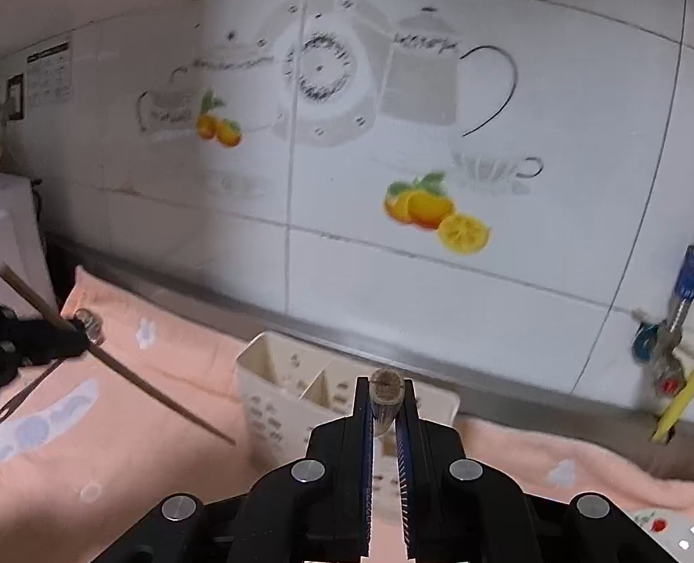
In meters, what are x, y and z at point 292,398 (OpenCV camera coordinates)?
(-0.045, 0.095, 0.328)

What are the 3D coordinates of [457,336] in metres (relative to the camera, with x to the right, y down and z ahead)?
(0.111, 0.056, 0.405)

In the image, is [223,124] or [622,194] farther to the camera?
[223,124]

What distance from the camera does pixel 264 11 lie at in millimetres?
334

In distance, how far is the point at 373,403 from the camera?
0.111 m

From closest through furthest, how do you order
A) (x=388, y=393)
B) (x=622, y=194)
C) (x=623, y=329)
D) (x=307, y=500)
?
(x=307, y=500)
(x=388, y=393)
(x=622, y=194)
(x=623, y=329)

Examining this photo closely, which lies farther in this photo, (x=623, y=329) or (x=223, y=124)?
(x=223, y=124)

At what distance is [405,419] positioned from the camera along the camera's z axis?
0.330 feet

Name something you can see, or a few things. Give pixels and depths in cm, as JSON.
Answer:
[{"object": "towel-covered worktop", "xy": [169, 383], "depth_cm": 50.7}, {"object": "white holder", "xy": [279, 395], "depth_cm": 33.4}]

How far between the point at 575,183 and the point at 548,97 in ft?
0.246

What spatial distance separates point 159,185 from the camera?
47.6 cm

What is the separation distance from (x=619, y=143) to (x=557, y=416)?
0.889ft

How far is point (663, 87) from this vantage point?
23.2cm

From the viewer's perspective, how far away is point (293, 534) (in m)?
0.061

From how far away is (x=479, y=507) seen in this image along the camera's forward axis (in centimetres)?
6.4

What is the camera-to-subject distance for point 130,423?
0.440m

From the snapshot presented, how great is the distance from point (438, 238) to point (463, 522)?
321 mm

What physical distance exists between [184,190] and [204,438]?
0.292 metres
